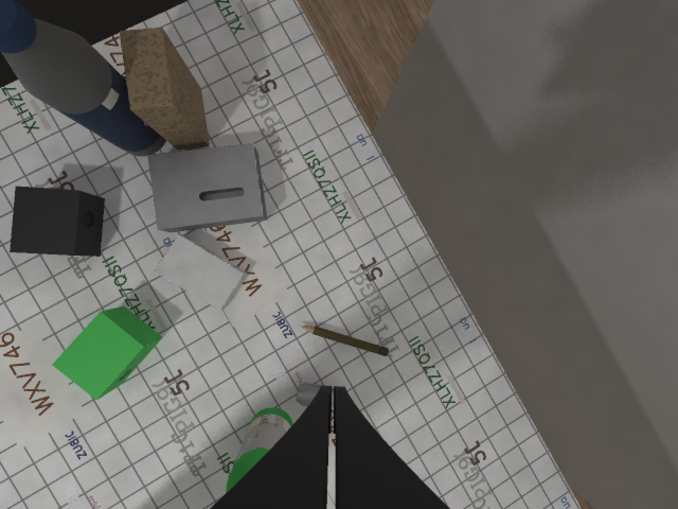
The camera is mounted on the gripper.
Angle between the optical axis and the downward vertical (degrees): 5
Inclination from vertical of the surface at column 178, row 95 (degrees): 0
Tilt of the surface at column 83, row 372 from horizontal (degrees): 0
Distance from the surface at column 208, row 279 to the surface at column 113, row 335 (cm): 9.5
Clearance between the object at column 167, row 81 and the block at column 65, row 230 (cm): 9.0
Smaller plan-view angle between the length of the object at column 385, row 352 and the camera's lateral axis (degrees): 18
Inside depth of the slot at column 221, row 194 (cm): 1.2
